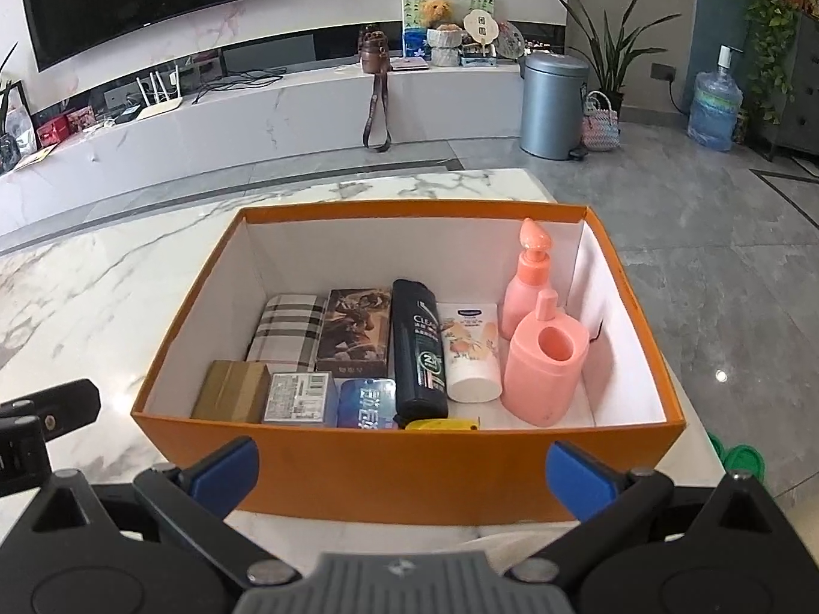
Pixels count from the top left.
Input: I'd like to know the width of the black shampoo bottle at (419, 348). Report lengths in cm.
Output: I'd put it at 4.2 centimetres.
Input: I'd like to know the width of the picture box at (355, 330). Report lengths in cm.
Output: I'd put it at 5.7 centimetres.
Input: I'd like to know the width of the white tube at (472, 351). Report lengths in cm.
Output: I'd put it at 4.4 centimetres.
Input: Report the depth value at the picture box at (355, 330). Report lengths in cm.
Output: It's about 37.6 centimetres away.
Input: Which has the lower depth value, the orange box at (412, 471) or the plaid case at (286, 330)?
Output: The orange box, I think.
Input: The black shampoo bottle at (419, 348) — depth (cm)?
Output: It's about 34.7 centimetres away.
